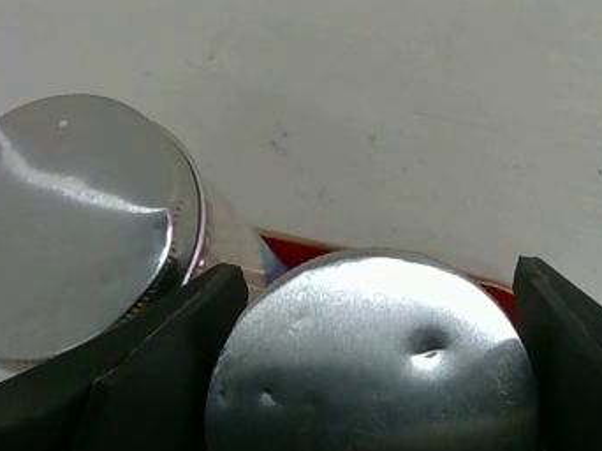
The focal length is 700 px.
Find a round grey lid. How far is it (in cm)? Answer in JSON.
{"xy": [374, 427], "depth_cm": 10.3}
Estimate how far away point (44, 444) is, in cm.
6.9
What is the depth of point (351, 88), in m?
0.32
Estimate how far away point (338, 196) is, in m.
0.30
